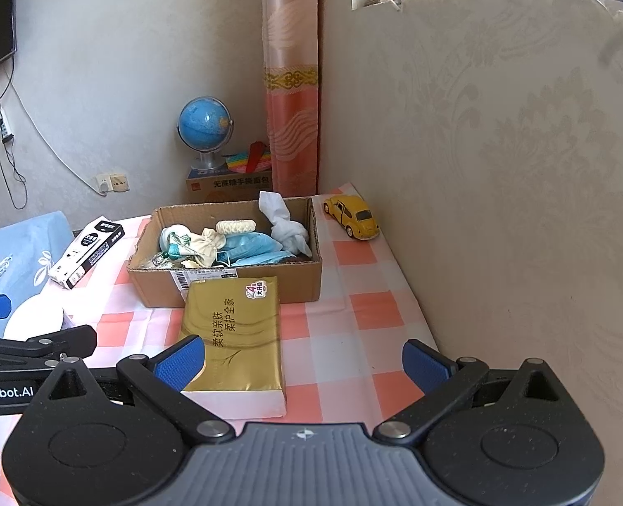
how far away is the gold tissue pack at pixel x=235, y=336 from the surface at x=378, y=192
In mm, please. It's about 338 millimeters.
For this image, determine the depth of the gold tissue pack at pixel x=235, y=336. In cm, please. Around 25.5 centimeters.
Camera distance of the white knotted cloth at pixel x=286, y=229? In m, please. 0.403 meters or so.
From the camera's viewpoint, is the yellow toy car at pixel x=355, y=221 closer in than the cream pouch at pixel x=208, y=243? no
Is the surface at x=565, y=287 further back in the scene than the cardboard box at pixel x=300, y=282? no
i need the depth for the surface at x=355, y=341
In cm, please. It's roughly 32.4 centimeters from the lens.
